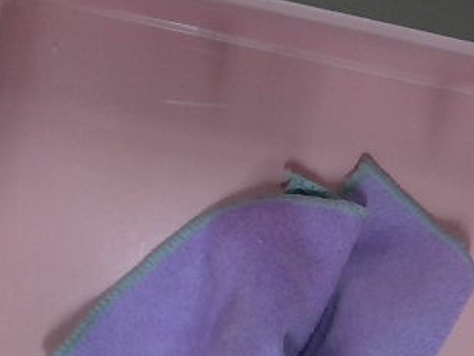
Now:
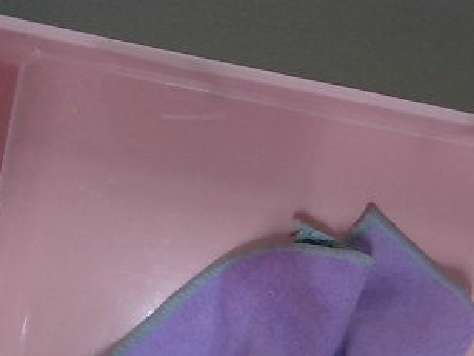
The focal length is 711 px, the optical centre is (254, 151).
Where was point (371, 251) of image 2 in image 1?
[365, 203]
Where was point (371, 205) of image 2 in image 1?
[366, 156]
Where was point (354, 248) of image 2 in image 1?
[347, 199]
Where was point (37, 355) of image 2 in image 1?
[16, 308]
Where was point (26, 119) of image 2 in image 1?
[4, 60]
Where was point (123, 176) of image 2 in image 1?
[106, 122]
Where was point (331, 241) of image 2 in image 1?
[323, 191]
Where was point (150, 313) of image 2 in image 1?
[133, 266]
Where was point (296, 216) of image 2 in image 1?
[287, 166]
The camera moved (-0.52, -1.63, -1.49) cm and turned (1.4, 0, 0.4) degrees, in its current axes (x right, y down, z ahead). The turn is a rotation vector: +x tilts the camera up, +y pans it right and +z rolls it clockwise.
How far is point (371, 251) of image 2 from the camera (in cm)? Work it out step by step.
Match in image 1: (365, 203)
Lens distortion: small
With the camera's turn undone = (365, 203) rotated by (-1.4, 0, -0.4) degrees = (366, 220)
Parallax in y = 220 − 251 = -31 px
Pixels from centre = 220 − 151 = 69 px
Depth = (focal length × move down − pixels from centre × move ahead) / parallax = (711 × (-1.63) − 69 × (-1.49)) / (-31) = (-1158.93 − (-102.81)) / (-31) = -1056.12 / (-31) = 34.1 cm
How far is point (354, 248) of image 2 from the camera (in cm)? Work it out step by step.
Match in image 1: (347, 199)
Lens distortion: small
With the camera's turn undone = (347, 199) rotated by (-1.4, 0, -0.4) degrees = (348, 216)
Parallax in y = 216 − 248 = -32 px
Pixels from centre = 216 − 151 = 65 px
Depth = (focal length × move down − pixels from centre × move ahead) / parallax = (711 × (-1.63) − 65 × (-1.49)) / (-32) = (-1158.93 − (-96.85)) / (-32) = -1062.08 / (-32) = 33.2 cm
